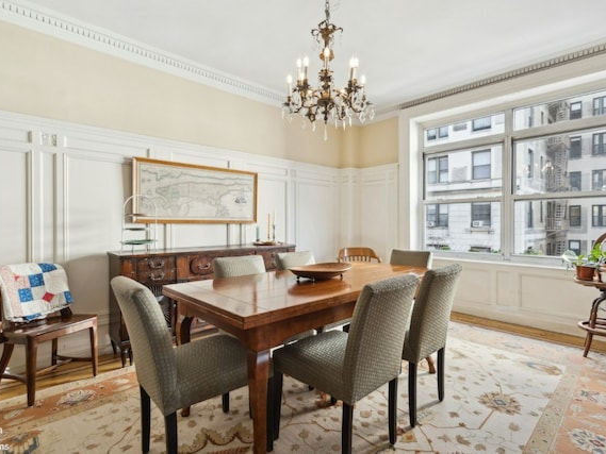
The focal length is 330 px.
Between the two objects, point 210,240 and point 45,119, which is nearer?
point 45,119

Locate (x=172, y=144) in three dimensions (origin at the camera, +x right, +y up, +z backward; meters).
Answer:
(-1.41, 0.90, -3.66)

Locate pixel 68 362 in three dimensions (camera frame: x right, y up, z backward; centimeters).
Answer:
(-203, -118, -298)

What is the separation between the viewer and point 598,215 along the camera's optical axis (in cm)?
344

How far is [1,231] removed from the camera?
2782mm

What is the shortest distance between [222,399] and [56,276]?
1726mm

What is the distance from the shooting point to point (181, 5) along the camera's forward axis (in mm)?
2727

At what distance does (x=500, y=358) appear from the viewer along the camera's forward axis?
2911mm

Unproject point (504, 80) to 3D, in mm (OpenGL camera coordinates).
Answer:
(2410, 1756, -3847)

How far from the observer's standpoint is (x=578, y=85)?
3490mm

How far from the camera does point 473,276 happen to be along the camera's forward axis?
166 inches

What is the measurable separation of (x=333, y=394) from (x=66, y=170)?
297 cm

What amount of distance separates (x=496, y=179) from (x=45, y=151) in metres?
4.92

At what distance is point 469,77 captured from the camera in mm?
3955

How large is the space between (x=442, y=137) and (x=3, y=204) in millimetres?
5002

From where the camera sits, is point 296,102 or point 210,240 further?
point 210,240

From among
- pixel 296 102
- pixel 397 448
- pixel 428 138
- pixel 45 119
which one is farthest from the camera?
pixel 428 138

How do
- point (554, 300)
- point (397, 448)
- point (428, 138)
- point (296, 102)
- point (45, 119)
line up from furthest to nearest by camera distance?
point (428, 138)
point (554, 300)
point (45, 119)
point (296, 102)
point (397, 448)

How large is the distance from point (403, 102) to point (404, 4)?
224 cm

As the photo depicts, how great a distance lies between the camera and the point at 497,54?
343 cm

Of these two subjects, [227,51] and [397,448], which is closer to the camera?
[397,448]

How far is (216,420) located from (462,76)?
4333 millimetres

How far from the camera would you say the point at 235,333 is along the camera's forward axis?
1643mm
